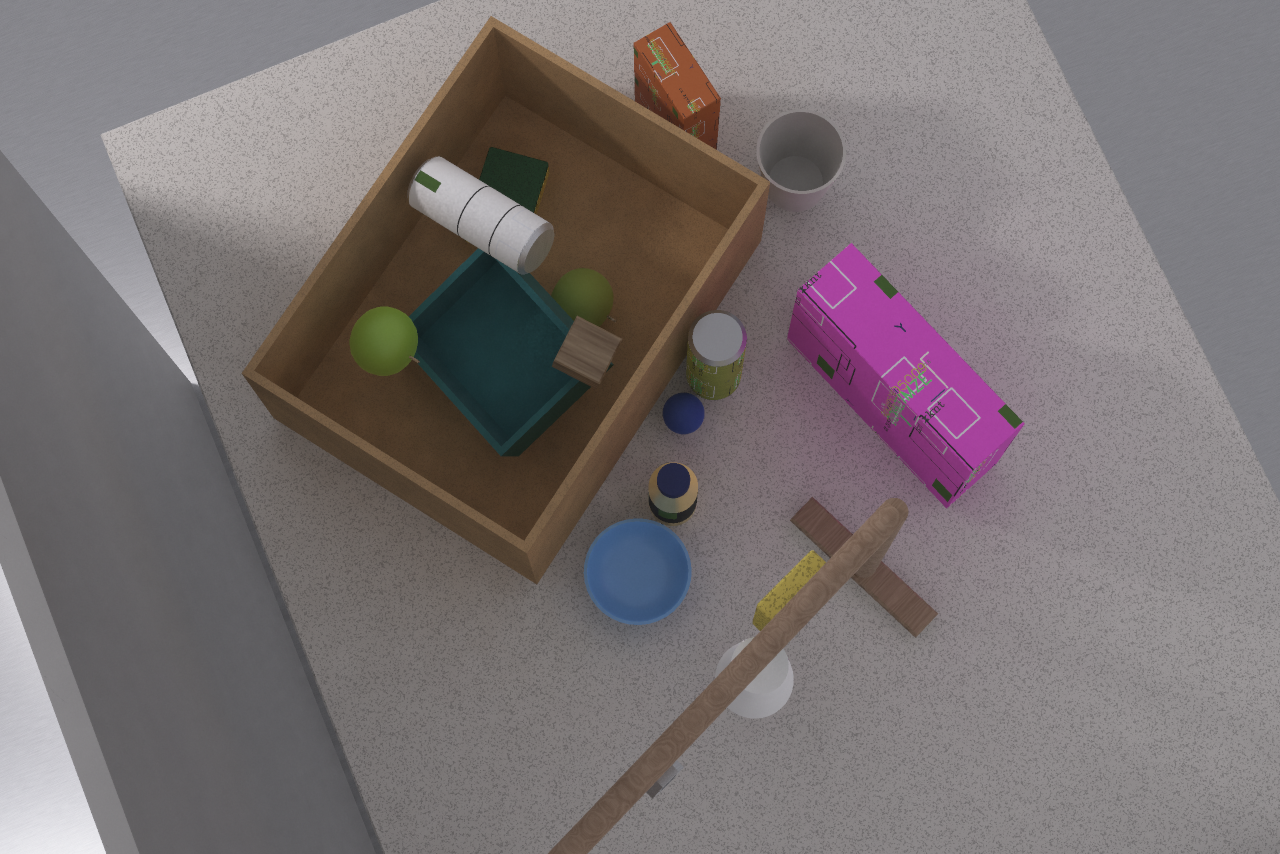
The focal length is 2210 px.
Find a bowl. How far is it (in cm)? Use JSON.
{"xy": [637, 571], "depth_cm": 207.0}
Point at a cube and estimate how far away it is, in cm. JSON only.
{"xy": [586, 352], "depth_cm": 195.7}
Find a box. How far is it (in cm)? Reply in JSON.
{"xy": [675, 85], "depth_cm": 200.3}
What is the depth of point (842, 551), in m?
1.788
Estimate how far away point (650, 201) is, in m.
2.154
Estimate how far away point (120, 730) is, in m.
1.555
